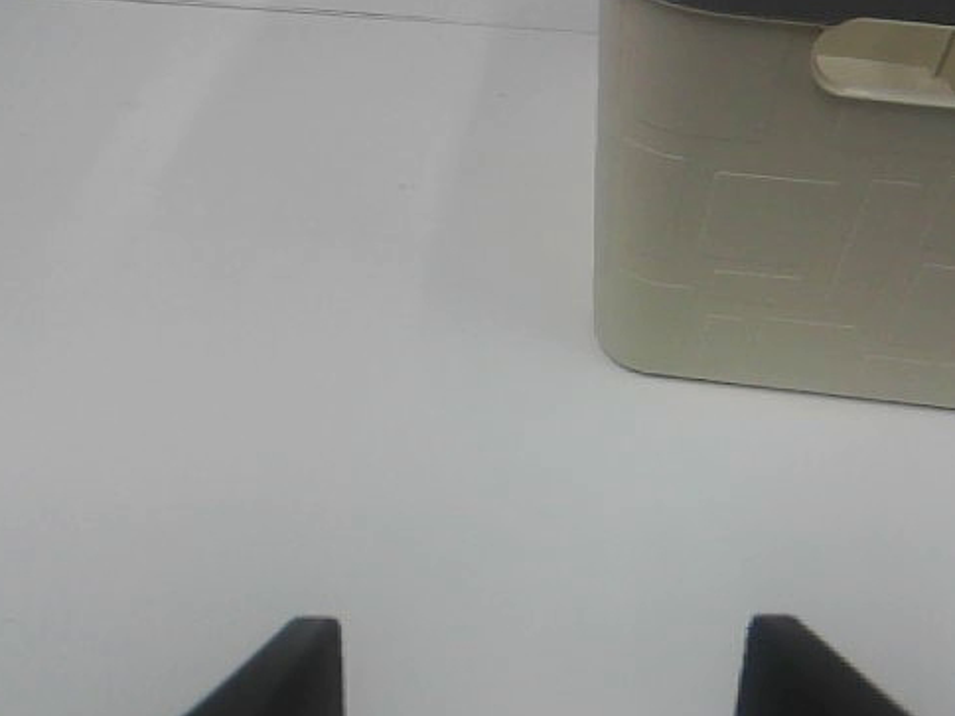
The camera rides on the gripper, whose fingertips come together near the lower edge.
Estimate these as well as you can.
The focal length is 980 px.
The approach depth from the fingertips to the beige bin at (857, 249) is about two hundred eighty-eight millimetres.
Aiming the tool tip at the beige bin at (857, 249) without moving forward requires one hundred thirty-one millimetres to the right and zero millimetres up.
